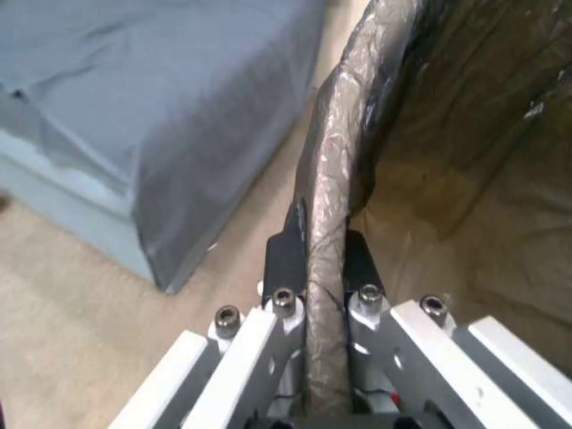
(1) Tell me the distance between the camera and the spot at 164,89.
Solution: 47.3 centimeters.
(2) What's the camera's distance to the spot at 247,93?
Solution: 57.4 centimeters.
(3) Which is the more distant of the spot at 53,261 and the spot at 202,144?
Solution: The spot at 53,261.
